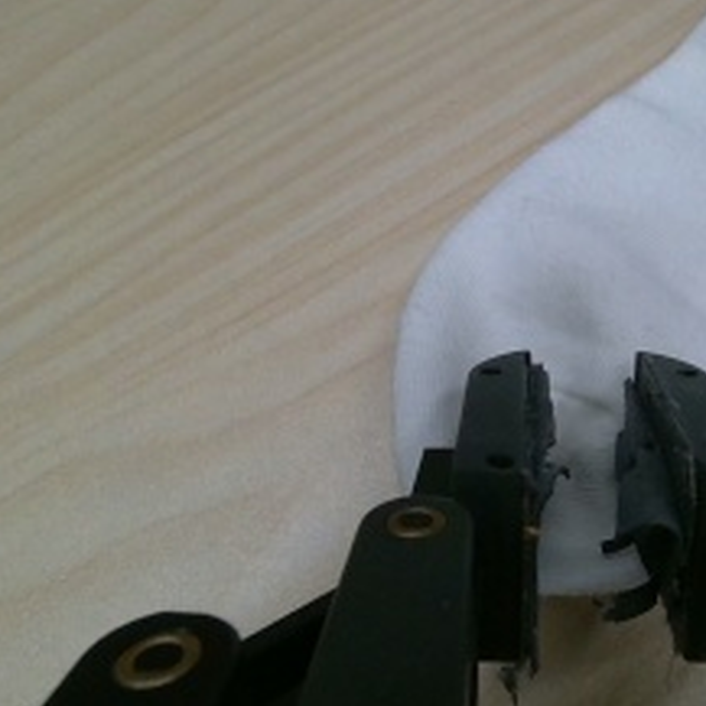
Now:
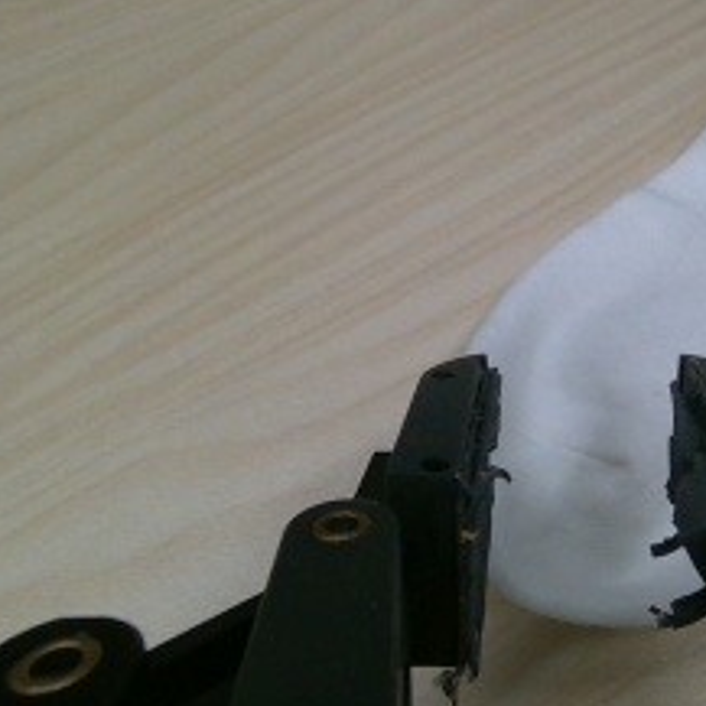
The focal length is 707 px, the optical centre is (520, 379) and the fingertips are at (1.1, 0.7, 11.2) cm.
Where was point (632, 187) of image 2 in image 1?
[612, 94]
